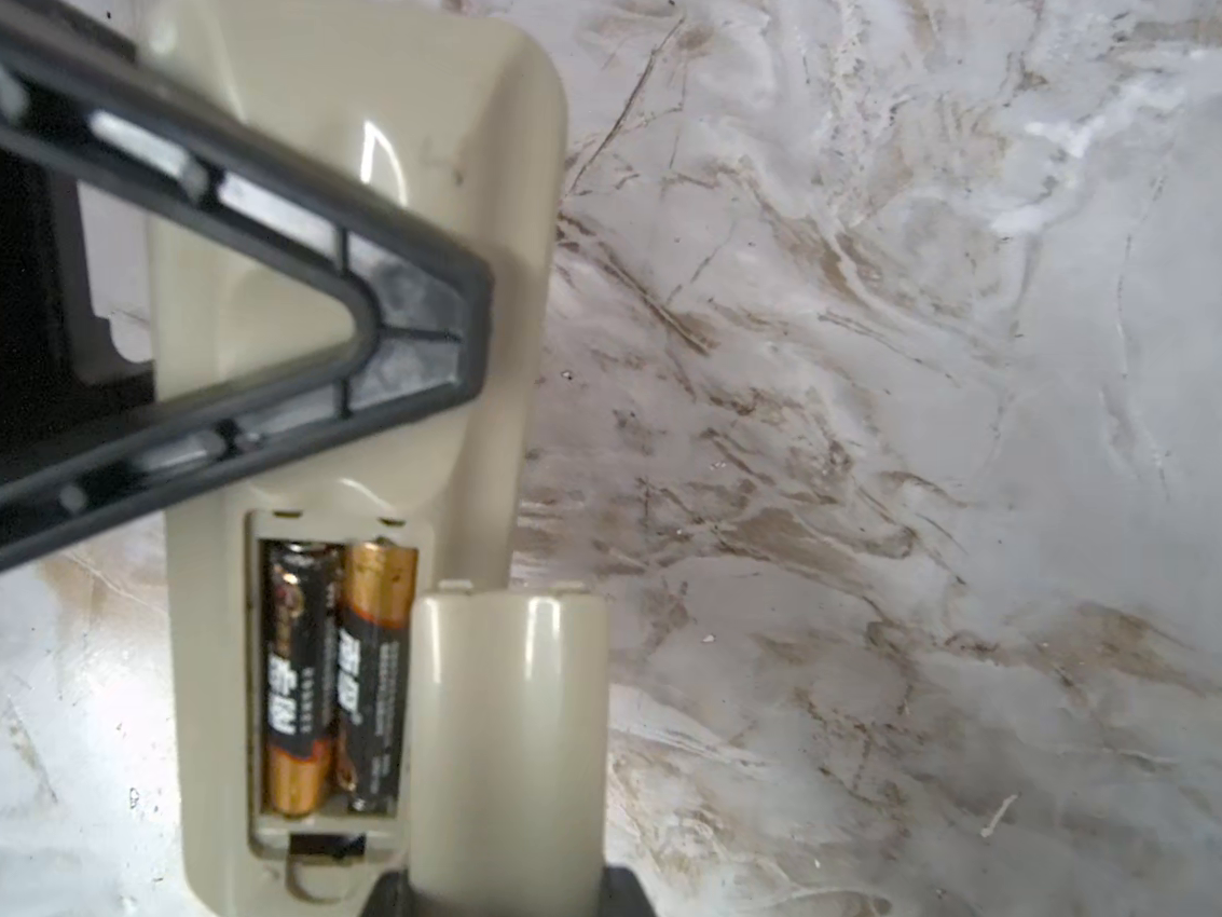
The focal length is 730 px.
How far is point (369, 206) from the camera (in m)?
0.074
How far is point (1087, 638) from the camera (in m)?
0.258
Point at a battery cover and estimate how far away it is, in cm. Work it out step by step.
Pixel: (509, 817)
Edges: (405, 827), (603, 832)
Size in the image = sqrt((603 - 405)^2 + (832 - 827)^2) = 198 px
Actual size: about 2.4 cm
Depth = focal length * actual size / size in the image = 730 * 2.4 / 198 = 8.8 cm
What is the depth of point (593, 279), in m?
0.281
